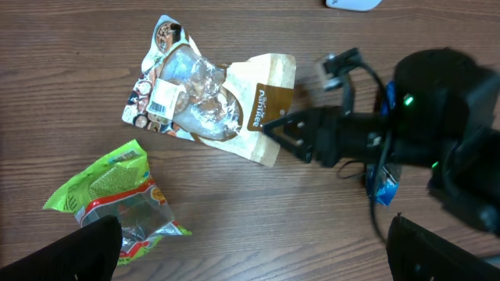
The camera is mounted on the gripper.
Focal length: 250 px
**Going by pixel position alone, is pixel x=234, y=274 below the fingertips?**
Yes

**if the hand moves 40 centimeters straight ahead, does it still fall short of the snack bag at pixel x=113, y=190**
No

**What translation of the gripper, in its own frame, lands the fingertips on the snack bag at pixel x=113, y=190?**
16.9 centimeters left, 11.8 centimeters down, 18.0 centimeters forward

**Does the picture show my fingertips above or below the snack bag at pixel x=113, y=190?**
Below

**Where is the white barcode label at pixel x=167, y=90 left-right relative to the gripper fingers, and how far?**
11.2 centimeters left

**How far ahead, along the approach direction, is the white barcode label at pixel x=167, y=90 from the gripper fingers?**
26.4 centimeters

